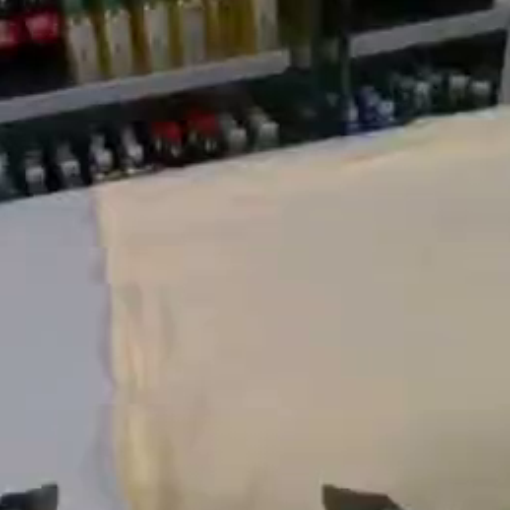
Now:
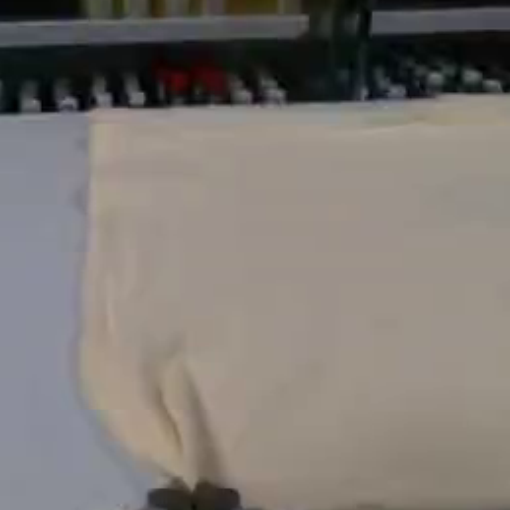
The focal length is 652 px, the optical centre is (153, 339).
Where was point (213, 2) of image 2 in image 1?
[195, 52]
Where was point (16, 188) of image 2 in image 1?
[33, 273]
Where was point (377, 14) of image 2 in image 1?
[354, 38]
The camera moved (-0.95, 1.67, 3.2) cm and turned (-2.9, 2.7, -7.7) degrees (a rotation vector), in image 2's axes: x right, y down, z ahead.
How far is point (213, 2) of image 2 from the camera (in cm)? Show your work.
Match in image 1: (195, 52)
Lens distortion: small
With the camera's turn undone = (195, 52) rotated by (2.9, -2.7, 7.7) degrees = (206, 19)
Parallax in y = 19 − 2 = 17 px
Pixels from centre = 19 − 339 = -320 px
Depth = (focal length × move down − pixels from centre × move ahead) / parallax = (652 × 1.67 − (-320) × 3.2) / 17 = (1088.84 − (-1024)) / 17 = 2112.84 / 17 = 124.3 cm
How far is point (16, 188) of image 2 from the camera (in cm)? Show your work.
Match in image 1: (33, 273)
Lens distortion: small
With the camera's turn undone = (33, 273) rotated by (2.9, -2.7, 7.7) degrees = (12, 221)
Parallax in y = 221 − 188 = 33 px
Pixels from centre = 221 − 339 = -118 px
Depth = (focal length × move down − pixels from centre × move ahead) / parallax = (652 × 1.67 − (-118) × 3.2) / 33 = (1088.84 − (-377.6)) / 33 = 1466.44 / 33 = 44.4 cm
